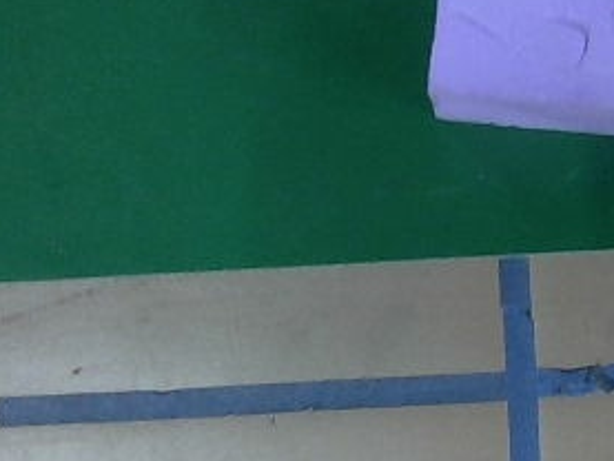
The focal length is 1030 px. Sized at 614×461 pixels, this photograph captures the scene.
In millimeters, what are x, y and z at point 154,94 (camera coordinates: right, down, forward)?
(-37, -34, 268)

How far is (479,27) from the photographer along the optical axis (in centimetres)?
20.3

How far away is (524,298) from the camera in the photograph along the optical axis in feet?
1.086

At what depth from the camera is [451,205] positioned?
0.257 m

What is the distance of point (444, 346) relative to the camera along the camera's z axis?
336 millimetres

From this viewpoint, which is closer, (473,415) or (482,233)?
(482,233)

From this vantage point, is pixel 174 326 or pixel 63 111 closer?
pixel 63 111

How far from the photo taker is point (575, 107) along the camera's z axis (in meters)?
0.203

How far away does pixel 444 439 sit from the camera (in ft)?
1.112

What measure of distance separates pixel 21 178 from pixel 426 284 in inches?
5.12

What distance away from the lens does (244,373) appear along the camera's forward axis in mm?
347

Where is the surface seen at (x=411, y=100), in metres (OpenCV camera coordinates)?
(0.026, -0.032, 0.258)

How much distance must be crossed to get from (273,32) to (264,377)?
13.0cm

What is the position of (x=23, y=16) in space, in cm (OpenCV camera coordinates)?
(-6.9, -5.3, 27.2)

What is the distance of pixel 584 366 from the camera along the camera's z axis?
330 millimetres

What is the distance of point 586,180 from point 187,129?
0.101 m

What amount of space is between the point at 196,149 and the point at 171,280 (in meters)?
0.091

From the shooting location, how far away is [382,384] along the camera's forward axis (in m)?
0.340

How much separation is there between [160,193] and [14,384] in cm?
12.5

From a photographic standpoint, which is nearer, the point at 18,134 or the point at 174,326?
the point at 18,134
